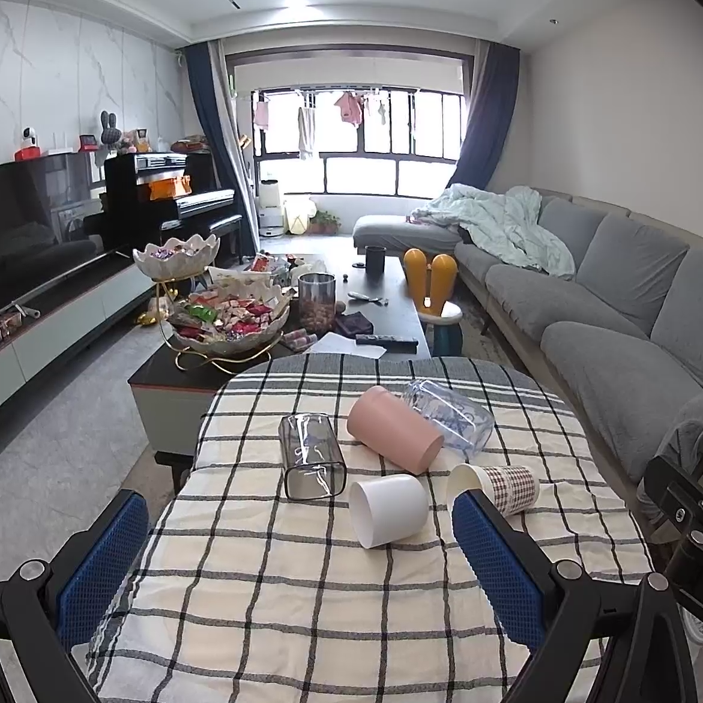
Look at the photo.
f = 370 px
Tell me the width of the pink cylindrical cup at (382,420) in the real world. Tell me briefly.
Answer: Close to 6.5 centimeters.
Tell me how long the pink cylindrical cup at (382,420) is, end to end. Tell me briefly.
Answer: Roughly 11.6 centimeters at its longest.
how far the paper cup at (389,506) from the checked cloth at (256,634)
Tell me briefly.
Answer: Estimated: 16.7 centimeters.
Report the depth value at the checked cloth at (256,634). Tell me briefly.
Answer: Depth: 26.8 centimeters.
